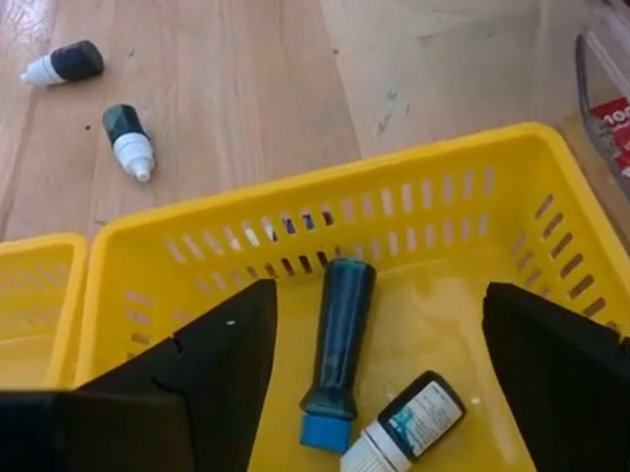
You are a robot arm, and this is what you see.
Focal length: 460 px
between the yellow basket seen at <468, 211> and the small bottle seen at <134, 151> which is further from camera the small bottle
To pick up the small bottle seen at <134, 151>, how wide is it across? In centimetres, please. 1.7 centimetres
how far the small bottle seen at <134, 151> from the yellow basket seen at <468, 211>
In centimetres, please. 16.5 centimetres
